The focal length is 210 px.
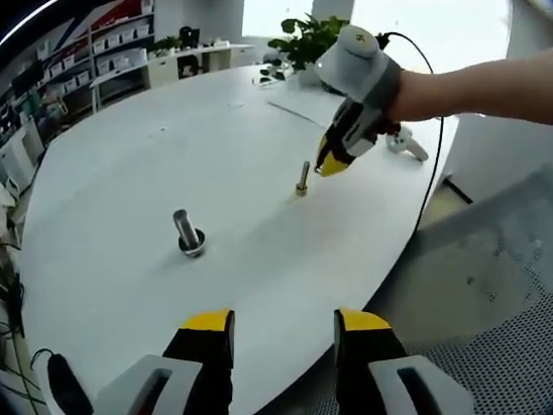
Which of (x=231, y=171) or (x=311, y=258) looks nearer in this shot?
(x=311, y=258)

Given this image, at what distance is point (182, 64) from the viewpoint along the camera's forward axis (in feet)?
9.236

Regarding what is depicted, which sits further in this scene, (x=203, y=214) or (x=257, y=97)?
(x=257, y=97)

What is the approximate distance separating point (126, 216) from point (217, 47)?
3.267 meters

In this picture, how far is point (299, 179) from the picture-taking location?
0.377m

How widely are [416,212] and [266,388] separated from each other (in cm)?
37.9

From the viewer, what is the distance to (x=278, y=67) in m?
0.738

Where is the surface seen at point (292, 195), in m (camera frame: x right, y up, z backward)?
(0.025, 0.020, -0.348)

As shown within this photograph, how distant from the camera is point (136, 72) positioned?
307.0 centimetres

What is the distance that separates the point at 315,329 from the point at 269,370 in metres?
0.069

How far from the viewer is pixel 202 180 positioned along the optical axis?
36.0 cm

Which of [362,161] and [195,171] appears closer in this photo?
[195,171]

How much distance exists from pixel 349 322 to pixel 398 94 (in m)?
0.221

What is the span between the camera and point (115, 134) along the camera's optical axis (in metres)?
0.488

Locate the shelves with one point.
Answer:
(96,58)

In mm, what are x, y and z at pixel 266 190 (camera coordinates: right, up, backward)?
(-16, 28, -351)

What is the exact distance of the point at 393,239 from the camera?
0.300m

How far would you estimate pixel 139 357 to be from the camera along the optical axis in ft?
0.527
